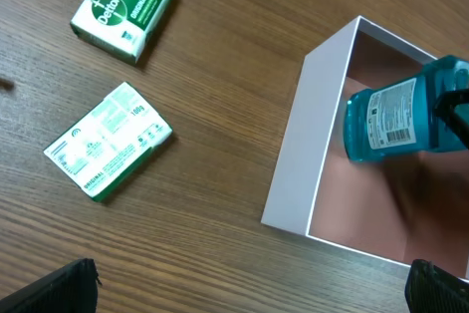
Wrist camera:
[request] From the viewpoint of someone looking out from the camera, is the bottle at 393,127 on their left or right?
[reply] Right.
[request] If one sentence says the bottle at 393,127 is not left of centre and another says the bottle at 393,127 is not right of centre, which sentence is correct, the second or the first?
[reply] The first.
